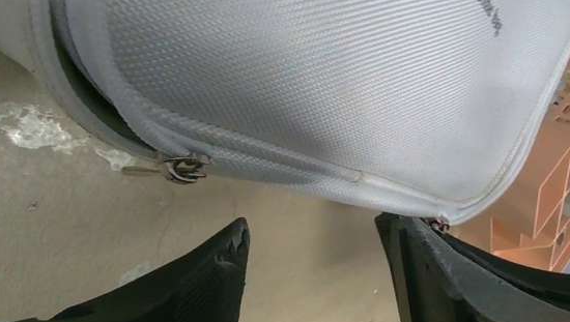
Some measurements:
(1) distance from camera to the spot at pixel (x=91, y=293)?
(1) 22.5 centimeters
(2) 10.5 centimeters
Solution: 1
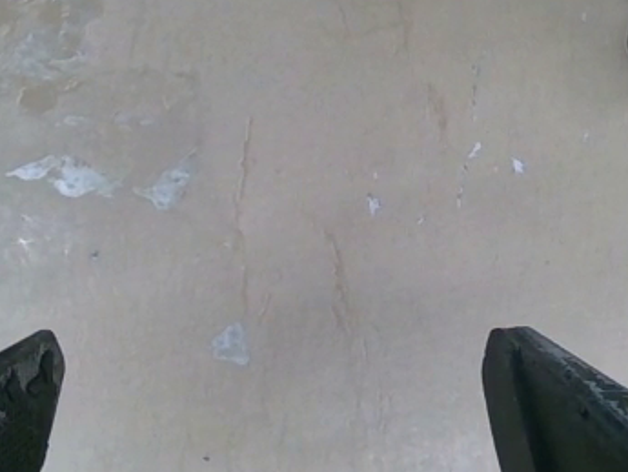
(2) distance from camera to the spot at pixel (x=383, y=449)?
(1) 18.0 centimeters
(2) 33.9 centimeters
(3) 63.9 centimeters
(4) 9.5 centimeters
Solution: 2
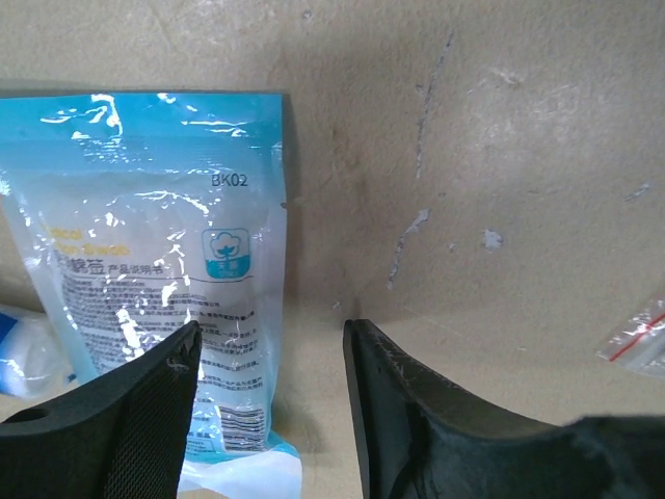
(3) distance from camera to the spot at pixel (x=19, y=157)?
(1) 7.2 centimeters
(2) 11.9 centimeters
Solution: 2
